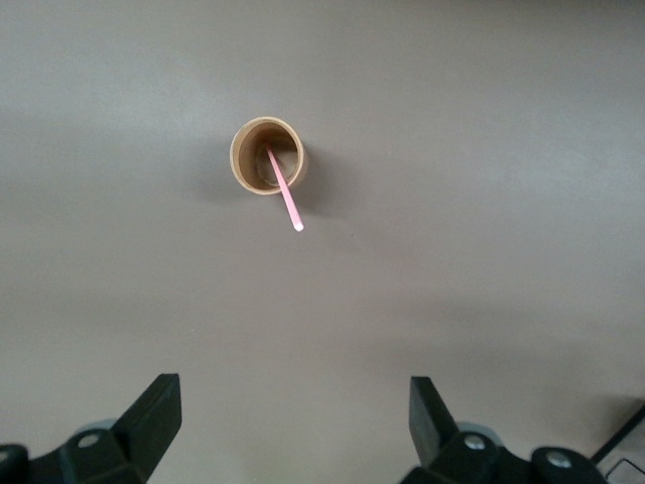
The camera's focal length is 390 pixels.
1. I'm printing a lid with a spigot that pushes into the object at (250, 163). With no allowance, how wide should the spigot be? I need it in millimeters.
73
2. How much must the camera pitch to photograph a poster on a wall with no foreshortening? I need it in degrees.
82
